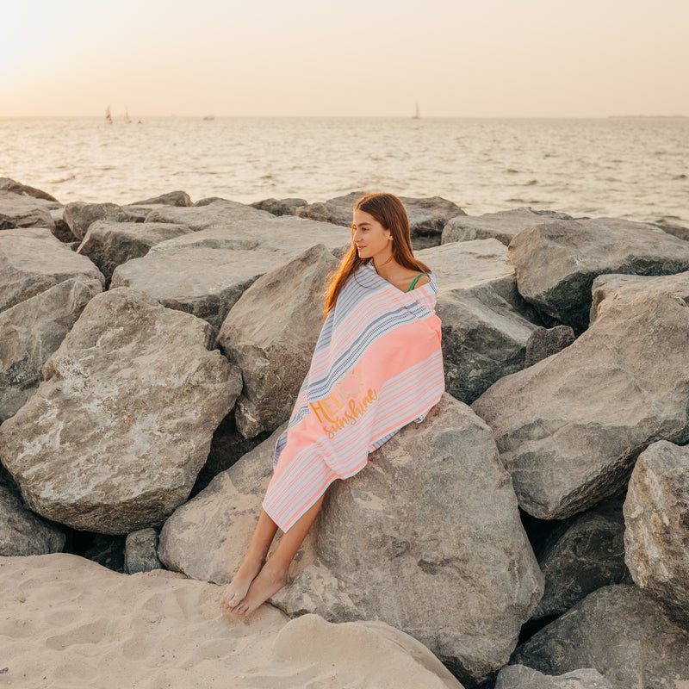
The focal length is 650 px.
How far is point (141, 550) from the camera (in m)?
3.09
